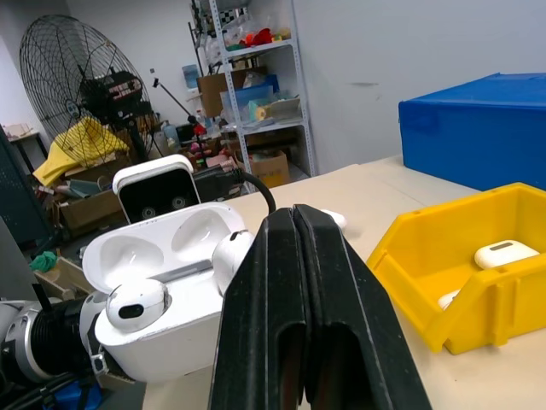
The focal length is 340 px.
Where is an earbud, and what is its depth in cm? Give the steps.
Position in the image: (139, 302)
Edge pixels: (130, 282), (145, 326)
Apparent span = √((145 − 130)² + (326 − 282)²) = 46 px
Physical span ≈ 1.5 cm
Depth = focal length × physical span ÷ apparent span = 340 × 1.5 ÷ 46 = 11.1 cm
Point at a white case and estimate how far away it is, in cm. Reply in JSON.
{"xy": [175, 346], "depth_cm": 11.0}
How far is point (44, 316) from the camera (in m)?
0.27
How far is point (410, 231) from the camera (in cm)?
34.3
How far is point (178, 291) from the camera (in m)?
0.12
